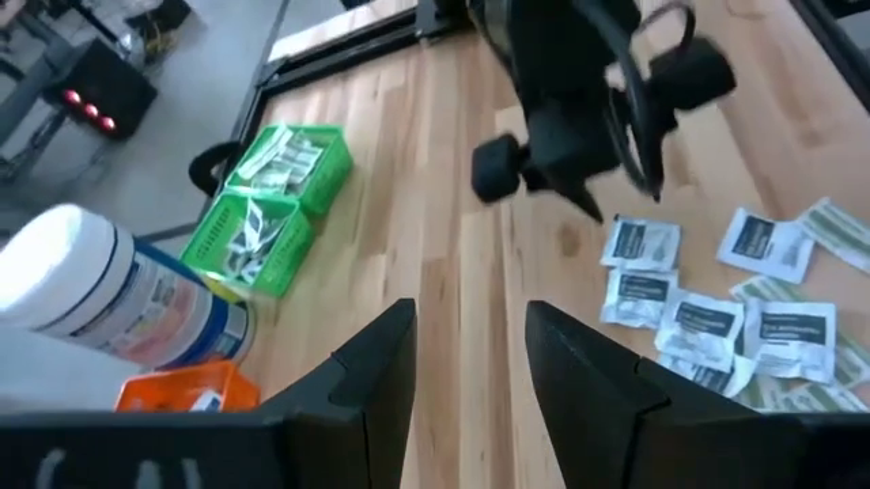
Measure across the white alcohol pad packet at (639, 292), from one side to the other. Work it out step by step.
Physical size ≈ 4.8 cm
Opposite edges: (636, 327), (641, 271)
Size in the image = sqrt((641 - 636)^2 + (327 - 271)^2) = 56 px
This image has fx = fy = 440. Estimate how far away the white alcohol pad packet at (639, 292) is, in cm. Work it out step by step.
Distance from the camera = focal length * physical size / size in the image = 440 * 4.8 / 56 = 37.7 cm
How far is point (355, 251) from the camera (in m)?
0.51
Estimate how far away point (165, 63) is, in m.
3.61
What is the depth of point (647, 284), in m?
0.36
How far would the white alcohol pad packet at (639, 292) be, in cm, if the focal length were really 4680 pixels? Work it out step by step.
Distance from the camera = focal length * physical size / size in the image = 4680 * 4.8 / 56 = 401.1 cm
